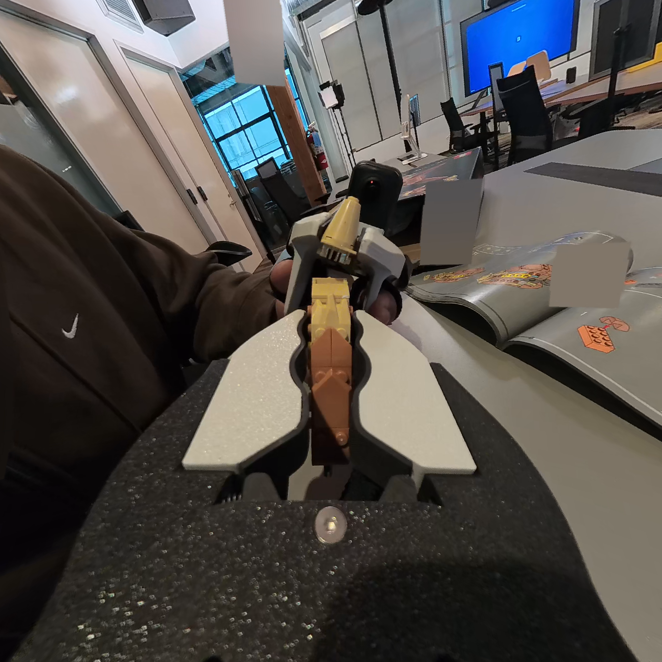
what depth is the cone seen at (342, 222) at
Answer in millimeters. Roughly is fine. It's about 116 mm away.
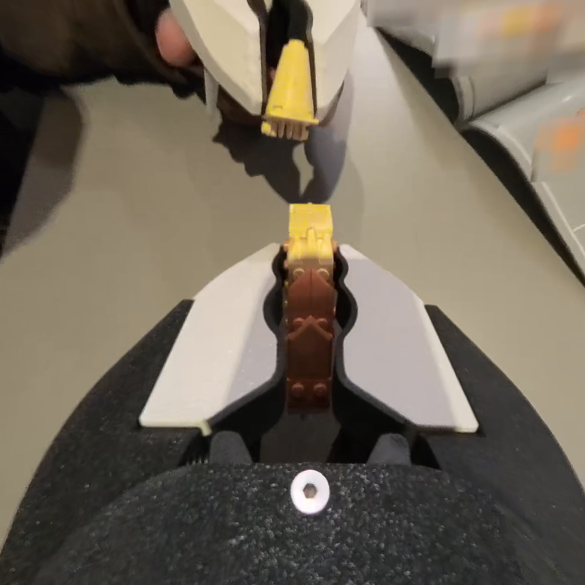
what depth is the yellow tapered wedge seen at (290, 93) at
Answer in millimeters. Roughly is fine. It's about 94 mm away.
